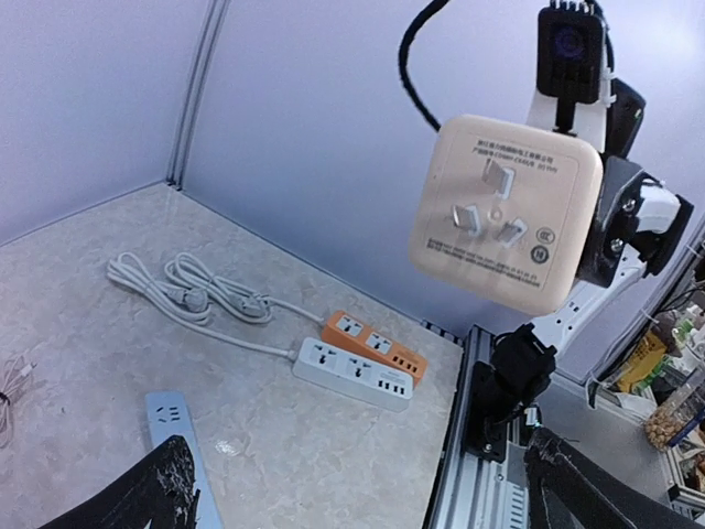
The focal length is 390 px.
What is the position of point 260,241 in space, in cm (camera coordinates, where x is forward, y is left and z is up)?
(72.4, 17.7, 4.4)

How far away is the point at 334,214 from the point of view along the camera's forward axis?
2.454ft

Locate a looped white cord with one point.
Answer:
(182,293)

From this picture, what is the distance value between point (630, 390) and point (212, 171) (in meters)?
1.107

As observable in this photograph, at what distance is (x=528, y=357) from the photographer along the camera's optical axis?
18.21 inches

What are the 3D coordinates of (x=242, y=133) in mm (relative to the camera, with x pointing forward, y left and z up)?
(752, 229, 271)

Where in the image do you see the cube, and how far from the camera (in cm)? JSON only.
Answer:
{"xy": [507, 209], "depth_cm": 10.9}

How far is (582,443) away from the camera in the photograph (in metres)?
0.549

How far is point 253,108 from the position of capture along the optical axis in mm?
722

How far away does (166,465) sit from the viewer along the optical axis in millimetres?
80

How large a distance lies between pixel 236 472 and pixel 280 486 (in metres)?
0.048

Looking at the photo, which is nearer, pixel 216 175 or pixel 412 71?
pixel 412 71

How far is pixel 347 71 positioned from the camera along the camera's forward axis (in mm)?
634

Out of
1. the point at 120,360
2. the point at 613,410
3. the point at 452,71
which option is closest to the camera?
the point at 120,360

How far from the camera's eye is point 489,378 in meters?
0.526

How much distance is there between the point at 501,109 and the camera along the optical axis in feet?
1.868

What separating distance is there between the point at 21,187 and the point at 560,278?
2.281 ft

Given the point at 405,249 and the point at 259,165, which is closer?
the point at 405,249

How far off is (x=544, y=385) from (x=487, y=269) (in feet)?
1.422
